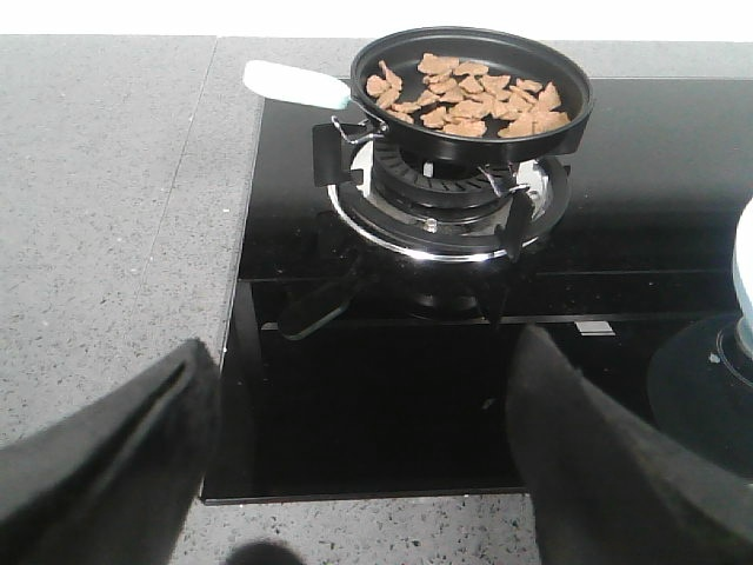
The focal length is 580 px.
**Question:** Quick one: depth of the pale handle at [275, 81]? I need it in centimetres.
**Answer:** Somewhere near 32.2 centimetres.

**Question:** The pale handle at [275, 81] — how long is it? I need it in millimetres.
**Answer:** My estimate is 63 millimetres.

